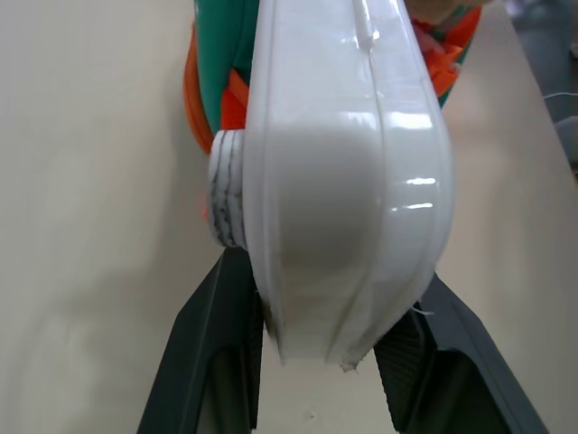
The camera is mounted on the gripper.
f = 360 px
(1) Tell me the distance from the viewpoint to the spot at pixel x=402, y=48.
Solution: about 6.4 cm
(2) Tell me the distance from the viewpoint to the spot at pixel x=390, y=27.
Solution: about 6.6 cm
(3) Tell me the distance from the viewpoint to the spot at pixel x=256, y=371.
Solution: about 7.0 cm
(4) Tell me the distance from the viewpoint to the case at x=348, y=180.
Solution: about 5.5 cm
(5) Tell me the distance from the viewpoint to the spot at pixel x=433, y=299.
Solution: about 6.6 cm
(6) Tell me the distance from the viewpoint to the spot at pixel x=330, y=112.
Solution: about 5.7 cm
